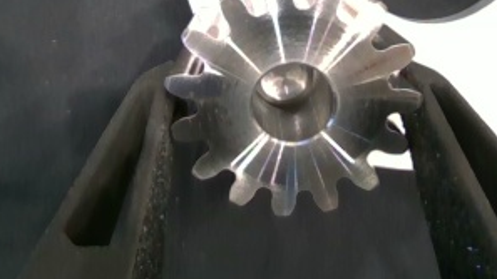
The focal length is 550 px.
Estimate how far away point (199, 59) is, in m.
0.104
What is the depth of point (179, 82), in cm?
10.4
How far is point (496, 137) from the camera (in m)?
0.093
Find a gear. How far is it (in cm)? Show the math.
Pixel: (286, 77)
Edges: (191, 60), (395, 130)
Size in pixels = √((395 − 191)² + (130 − 60)²) = 216 px
True size ≈ 4.3 cm
Depth = focal length × true size / size in pixels = 550 × 4.3 / 216 = 10.9 cm
